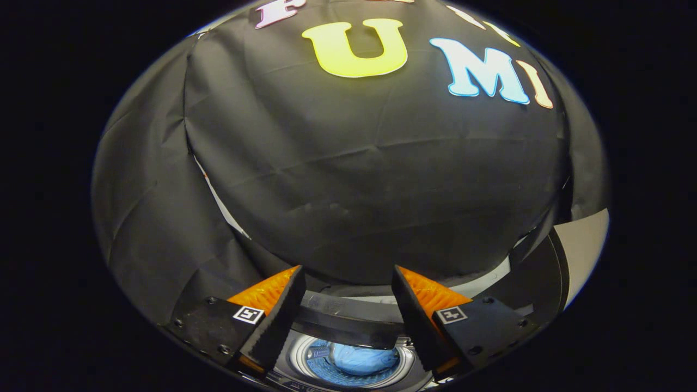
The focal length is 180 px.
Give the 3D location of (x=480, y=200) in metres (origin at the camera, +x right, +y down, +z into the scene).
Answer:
(0.523, -0.016, 0.603)

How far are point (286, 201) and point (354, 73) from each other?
55.4cm

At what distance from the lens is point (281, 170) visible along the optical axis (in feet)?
1.828

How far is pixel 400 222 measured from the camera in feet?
2.297

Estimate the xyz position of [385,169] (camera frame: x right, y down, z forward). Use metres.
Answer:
(0.106, -0.131, 0.585)

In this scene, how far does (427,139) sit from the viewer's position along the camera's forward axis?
512 millimetres

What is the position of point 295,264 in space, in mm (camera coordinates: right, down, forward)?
(-282, 344, 792)

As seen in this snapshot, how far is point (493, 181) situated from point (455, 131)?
0.285 meters

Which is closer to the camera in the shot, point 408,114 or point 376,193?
point 408,114

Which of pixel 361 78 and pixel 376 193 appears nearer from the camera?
pixel 361 78

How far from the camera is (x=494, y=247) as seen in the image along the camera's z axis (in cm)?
73.8

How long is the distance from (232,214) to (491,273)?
1.414 meters

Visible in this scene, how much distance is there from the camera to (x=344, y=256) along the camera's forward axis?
0.791 m

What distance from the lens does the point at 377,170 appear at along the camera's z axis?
0.589m

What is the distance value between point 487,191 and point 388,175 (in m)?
0.429

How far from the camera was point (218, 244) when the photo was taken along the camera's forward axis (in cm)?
50.2

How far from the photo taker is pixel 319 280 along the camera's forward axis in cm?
88.8

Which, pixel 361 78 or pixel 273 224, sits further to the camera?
pixel 273 224

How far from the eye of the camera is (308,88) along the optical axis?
422mm

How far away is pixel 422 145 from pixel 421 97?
18.8 centimetres

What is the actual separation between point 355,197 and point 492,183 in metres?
0.558
